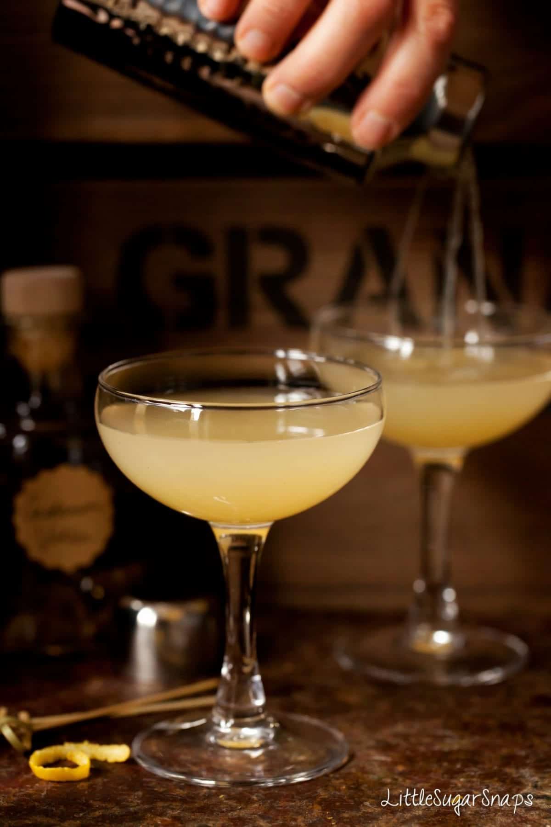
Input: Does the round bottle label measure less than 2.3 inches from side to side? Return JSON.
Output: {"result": true}
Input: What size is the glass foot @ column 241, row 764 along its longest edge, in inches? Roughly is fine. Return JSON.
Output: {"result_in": 3}
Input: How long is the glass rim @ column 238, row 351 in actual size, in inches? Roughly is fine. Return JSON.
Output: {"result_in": 4}
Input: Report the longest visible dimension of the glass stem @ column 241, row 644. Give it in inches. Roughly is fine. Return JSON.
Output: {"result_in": 3}
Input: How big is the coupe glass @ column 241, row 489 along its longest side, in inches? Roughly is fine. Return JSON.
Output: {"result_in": 6}
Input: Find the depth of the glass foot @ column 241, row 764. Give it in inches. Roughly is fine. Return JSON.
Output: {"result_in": 23}
